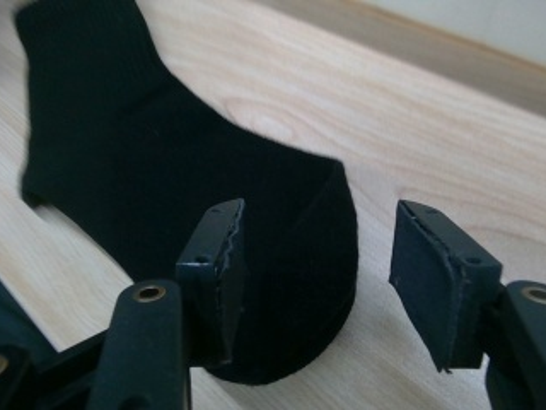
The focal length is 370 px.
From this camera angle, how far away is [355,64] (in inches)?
7.27

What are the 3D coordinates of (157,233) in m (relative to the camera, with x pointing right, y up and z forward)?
(-0.040, -0.010, 0.133)

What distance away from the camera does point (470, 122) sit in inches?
6.20

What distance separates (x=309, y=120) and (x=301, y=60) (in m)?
0.040

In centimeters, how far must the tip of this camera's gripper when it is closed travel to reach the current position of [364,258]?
3.6

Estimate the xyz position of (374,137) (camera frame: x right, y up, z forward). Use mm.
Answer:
(46, 30, 165)

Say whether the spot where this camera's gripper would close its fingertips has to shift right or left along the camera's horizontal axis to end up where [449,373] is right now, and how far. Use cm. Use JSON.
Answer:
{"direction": "right", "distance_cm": 4.5}

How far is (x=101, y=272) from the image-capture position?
0.164m

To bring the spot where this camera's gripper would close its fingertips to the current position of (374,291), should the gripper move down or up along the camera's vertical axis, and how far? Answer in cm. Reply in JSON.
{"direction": "down", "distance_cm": 2.6}

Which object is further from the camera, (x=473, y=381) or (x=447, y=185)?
(x=447, y=185)

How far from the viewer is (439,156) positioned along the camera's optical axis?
0.154 meters

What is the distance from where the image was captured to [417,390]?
0.396ft

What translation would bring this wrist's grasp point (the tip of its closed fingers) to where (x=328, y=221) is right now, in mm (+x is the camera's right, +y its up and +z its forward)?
(8, 0, 31)

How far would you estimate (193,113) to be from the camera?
0.189 metres

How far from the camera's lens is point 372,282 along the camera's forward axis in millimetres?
137

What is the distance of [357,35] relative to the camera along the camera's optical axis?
0.193m

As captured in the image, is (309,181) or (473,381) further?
(309,181)

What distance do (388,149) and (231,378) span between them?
0.362ft

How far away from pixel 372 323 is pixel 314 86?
11.5cm

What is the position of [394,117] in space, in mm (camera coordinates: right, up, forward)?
(56, 40, 167)

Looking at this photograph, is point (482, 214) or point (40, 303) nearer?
point (482, 214)

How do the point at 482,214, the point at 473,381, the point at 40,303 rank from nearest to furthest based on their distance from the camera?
the point at 473,381 → the point at 482,214 → the point at 40,303

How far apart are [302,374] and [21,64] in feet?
0.831

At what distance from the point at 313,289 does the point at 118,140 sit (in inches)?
4.11

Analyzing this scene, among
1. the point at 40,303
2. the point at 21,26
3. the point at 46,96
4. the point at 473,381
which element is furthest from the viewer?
the point at 21,26

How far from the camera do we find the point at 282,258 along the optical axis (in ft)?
0.446

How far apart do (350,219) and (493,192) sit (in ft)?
0.190
